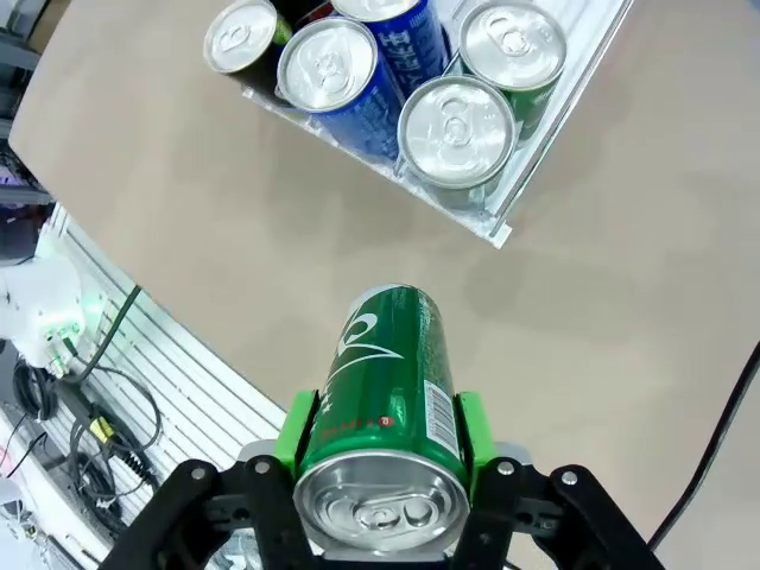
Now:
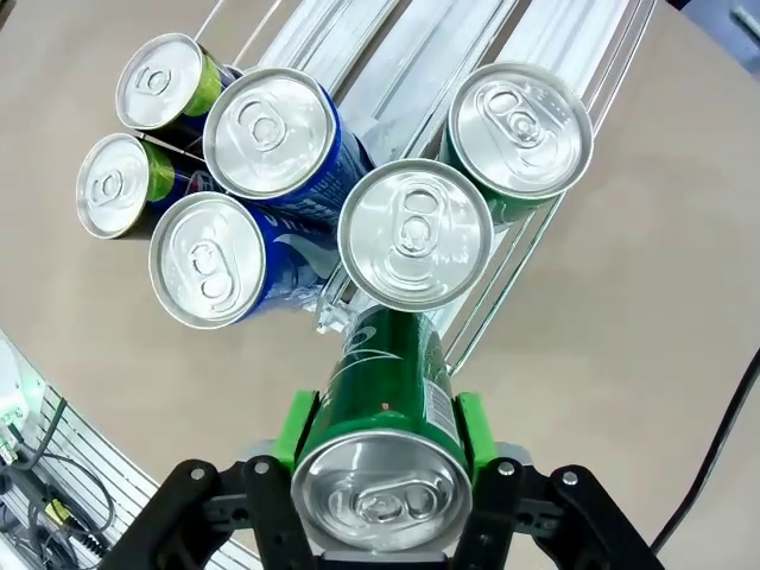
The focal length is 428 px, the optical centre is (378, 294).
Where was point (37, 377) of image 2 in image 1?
[100, 289]
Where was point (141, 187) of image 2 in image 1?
[267, 36]
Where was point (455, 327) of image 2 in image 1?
[514, 195]
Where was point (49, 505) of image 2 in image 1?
[94, 421]
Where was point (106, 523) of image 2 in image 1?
[150, 440]
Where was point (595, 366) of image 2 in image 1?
[639, 241]
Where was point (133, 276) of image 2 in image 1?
[222, 158]
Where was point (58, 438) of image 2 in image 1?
[112, 352]
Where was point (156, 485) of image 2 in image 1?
[208, 394]
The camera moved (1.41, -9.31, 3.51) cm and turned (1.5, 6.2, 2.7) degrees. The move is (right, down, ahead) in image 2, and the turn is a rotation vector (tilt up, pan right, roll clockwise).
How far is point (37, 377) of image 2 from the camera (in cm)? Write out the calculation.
Match in image 1: (100, 289)
Lens distortion: too large to triangulate
Estimated depth ≈ 49.6 cm
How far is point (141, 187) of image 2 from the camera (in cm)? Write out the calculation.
Match in image 1: (267, 36)
Lens distortion: too large to triangulate
Estimated depth ≈ 17.0 cm
